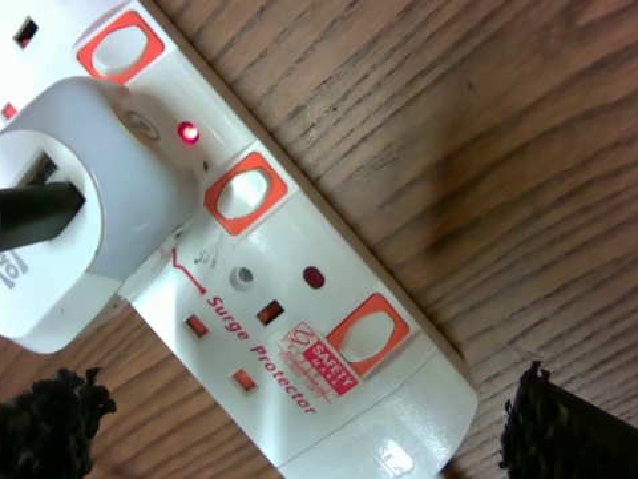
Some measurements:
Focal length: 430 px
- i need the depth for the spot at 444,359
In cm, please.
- 12.7 cm
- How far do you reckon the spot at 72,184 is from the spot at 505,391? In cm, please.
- 14.4 cm
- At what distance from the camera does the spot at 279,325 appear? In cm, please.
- 12.8 cm
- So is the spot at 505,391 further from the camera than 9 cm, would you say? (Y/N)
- Y
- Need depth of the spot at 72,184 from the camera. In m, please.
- 0.091 m
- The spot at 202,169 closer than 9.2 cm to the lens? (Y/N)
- N
